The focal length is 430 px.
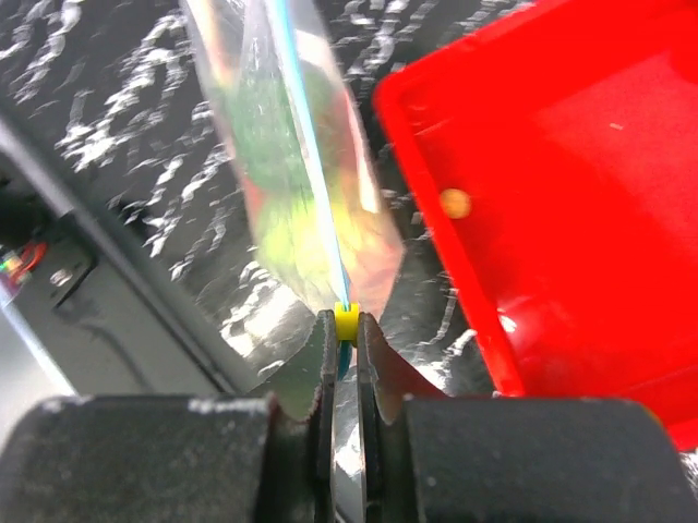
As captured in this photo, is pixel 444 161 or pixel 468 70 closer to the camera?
pixel 468 70

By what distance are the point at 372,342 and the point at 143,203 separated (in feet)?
1.309

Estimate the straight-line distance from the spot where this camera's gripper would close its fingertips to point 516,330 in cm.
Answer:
22.9

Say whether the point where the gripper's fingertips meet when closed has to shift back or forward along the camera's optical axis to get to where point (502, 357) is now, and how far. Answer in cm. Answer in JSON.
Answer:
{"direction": "forward", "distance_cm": 11.6}

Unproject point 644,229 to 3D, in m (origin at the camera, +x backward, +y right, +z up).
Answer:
(-0.321, 0.221, 0.028)

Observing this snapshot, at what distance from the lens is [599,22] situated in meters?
0.309

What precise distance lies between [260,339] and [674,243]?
0.344 metres

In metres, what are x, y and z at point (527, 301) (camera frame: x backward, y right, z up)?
(-0.336, 0.137, -0.028)

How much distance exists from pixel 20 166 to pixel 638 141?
2.021ft

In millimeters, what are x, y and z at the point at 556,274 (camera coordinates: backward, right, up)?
(-332, 159, -6)

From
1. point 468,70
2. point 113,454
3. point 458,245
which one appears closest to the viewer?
point 113,454

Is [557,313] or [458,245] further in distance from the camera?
[557,313]

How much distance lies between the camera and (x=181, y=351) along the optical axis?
0.407 metres

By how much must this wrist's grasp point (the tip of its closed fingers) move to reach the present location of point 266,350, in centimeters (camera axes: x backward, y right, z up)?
(-23.8, -7.7, -5.7)

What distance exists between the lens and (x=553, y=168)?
0.341 metres

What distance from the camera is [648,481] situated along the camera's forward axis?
0.099 ft

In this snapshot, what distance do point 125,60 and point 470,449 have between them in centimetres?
54.8

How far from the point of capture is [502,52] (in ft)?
0.995

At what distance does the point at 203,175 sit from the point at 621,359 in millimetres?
397

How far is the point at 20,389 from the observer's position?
447 mm

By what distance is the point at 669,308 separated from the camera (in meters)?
0.312

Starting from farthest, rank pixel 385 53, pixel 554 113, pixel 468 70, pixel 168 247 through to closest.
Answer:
1. pixel 168 247
2. pixel 385 53
3. pixel 554 113
4. pixel 468 70

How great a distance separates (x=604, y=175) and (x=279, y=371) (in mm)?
332

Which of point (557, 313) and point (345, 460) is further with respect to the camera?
point (345, 460)

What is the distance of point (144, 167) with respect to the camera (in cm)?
43.8

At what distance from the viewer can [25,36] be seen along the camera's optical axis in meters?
0.496

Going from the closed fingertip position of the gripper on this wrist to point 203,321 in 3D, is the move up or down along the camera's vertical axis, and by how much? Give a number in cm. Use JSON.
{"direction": "down", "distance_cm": 3.4}
